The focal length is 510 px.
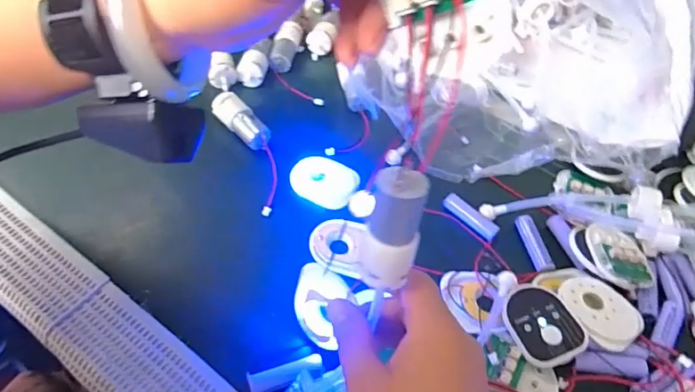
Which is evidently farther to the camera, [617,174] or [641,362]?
[617,174]

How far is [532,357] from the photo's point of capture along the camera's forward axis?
36.5 cm

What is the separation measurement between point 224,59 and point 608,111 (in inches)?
14.84

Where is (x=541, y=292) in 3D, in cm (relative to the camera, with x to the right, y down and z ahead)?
(14.4, 7.2, 39.1)

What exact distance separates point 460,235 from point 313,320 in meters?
0.152

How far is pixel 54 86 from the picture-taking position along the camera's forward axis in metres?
0.267

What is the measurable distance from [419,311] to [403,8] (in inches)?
5.98

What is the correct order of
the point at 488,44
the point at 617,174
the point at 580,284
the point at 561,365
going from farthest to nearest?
the point at 617,174 → the point at 580,284 → the point at 561,365 → the point at 488,44

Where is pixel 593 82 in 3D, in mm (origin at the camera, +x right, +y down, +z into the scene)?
(246, -115, 521)

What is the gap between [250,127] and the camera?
0.459 m

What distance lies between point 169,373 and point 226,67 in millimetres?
299

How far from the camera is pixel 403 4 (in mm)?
188

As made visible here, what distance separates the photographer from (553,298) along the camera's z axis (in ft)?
1.273

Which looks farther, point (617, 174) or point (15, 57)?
point (617, 174)

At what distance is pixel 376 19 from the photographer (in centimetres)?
20.5

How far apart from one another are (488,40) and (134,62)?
0.490ft

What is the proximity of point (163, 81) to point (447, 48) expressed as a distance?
126 mm

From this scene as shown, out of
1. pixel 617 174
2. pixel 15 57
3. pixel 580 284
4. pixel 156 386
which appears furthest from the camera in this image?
pixel 617 174

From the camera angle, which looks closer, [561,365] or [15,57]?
[15,57]

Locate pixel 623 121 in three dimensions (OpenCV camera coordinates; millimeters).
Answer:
(257, -70, 487)

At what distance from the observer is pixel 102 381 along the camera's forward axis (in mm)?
329

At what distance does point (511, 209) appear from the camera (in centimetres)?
44.4

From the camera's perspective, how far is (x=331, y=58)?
0.560m
